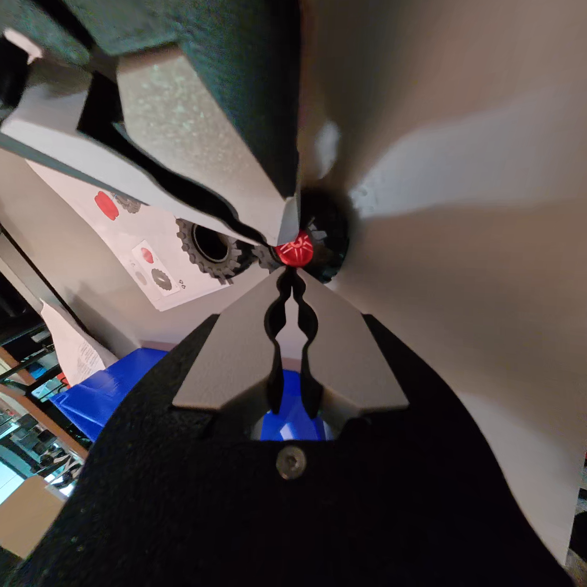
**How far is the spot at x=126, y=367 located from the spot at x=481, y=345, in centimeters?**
Estimated: 36.7 cm.

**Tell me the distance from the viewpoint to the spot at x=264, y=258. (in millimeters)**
Looks like 147 mm.

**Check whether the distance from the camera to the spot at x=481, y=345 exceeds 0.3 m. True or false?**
False

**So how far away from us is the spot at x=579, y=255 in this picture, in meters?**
0.104 m from the camera.

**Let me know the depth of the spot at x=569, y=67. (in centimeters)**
Depth: 8.2 cm.

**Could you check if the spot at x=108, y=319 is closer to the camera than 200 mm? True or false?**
False

